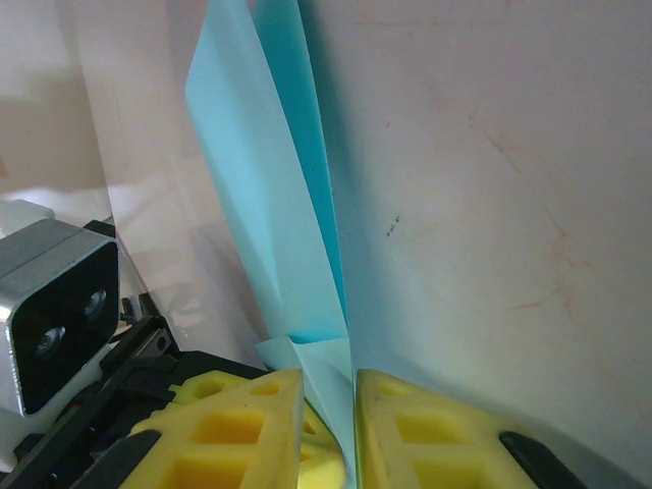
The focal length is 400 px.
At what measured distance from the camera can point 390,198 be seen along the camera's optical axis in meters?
0.094

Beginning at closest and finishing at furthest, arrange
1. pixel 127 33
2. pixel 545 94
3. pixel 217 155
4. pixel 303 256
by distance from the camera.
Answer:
pixel 545 94 → pixel 303 256 → pixel 217 155 → pixel 127 33

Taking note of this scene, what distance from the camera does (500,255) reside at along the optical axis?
73mm

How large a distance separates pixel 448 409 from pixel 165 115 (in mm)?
228

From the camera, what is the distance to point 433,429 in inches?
2.86

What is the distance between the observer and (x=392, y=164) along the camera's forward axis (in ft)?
0.297

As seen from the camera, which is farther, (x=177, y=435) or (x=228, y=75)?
(x=228, y=75)

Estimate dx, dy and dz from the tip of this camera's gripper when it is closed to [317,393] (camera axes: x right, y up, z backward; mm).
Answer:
(-4, -16, -39)

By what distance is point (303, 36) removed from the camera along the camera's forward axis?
0.326 feet

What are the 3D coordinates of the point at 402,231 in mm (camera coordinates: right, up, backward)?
(18, 3, -93)

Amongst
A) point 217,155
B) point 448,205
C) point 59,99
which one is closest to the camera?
point 448,205

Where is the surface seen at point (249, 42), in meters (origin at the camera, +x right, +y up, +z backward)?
(-0.020, 0.055, -0.109)

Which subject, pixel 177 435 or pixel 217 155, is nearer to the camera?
pixel 177 435

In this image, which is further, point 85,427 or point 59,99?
point 59,99

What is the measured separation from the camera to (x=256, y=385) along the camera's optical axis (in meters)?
0.081

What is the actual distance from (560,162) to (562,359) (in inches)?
1.30

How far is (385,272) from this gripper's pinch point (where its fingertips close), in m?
0.031

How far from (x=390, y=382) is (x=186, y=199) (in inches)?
7.59

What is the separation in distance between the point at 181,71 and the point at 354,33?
0.134m

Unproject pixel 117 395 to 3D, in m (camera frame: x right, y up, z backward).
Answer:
(-0.073, -0.054, -0.140)

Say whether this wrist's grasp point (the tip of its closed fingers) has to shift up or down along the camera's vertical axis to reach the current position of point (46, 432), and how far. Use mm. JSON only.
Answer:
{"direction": "down", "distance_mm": 31}

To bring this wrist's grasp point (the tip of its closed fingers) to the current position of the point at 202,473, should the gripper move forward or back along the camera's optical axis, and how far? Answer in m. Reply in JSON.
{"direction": "back", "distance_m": 0.033}

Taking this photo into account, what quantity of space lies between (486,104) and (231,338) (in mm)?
199

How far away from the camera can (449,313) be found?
8.7cm

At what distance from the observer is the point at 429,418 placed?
72mm

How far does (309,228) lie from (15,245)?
3.18 inches

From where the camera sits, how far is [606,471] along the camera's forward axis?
0.066 meters
